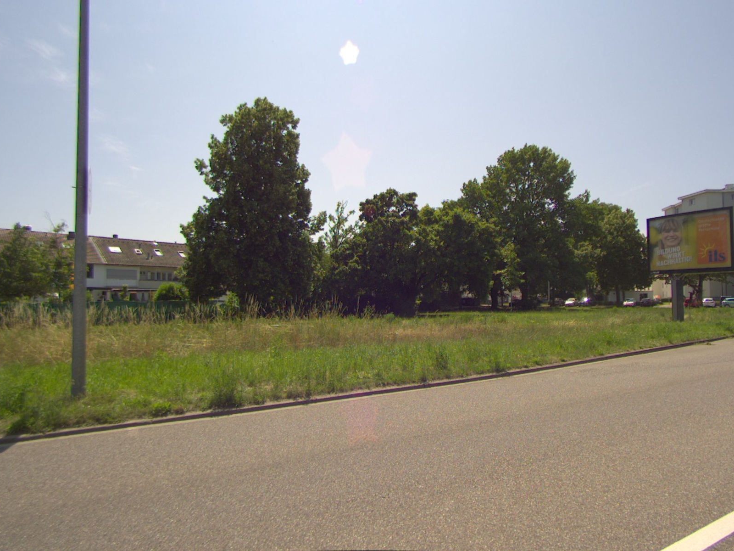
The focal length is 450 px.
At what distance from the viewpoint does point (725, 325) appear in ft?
58.6

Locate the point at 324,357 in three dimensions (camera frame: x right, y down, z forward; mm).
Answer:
(-817, 1500, 8603)

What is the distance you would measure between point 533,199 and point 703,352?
175 ft

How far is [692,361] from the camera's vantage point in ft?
32.0

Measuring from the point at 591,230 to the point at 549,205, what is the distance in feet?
22.1

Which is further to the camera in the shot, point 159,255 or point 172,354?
point 159,255

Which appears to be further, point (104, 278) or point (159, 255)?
point (159, 255)

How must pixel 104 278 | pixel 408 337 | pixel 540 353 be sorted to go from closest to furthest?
pixel 540 353, pixel 408 337, pixel 104 278

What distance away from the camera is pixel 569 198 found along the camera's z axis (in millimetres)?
57484

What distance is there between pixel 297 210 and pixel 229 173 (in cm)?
503

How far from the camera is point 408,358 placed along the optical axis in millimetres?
8878

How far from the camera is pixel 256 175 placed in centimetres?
2881

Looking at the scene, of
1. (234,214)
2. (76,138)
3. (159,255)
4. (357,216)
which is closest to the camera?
(76,138)

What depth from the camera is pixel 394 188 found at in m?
41.7

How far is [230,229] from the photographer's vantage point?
2856cm

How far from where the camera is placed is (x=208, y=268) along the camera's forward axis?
90.5ft

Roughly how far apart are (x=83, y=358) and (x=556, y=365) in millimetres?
9263

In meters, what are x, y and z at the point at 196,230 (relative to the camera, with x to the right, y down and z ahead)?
(-10.57, -2.66, 28.11)

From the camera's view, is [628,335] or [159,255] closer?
[628,335]

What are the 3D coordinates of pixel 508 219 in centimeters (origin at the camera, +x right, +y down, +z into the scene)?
(1773, -681, 5673)

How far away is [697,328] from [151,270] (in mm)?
61755

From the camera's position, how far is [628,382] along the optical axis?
23.7ft

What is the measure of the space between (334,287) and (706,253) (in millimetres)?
29825
